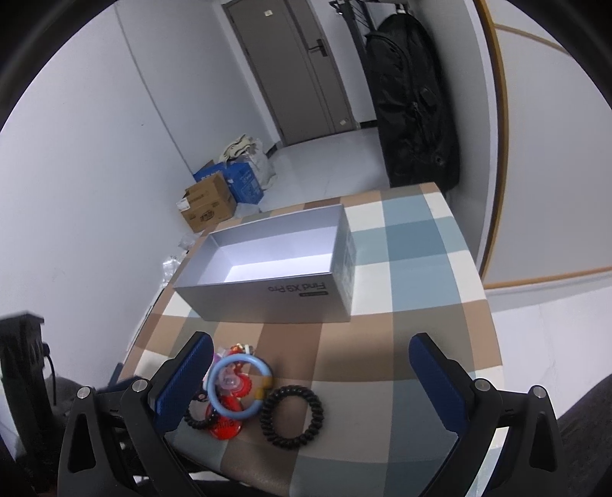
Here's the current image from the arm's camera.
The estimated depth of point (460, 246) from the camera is 214mm.
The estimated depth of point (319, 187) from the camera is 1379mm.
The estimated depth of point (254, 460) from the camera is 131mm.
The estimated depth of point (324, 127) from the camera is 2206mm.
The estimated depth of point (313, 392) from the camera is 165mm.
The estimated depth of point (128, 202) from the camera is 849mm.
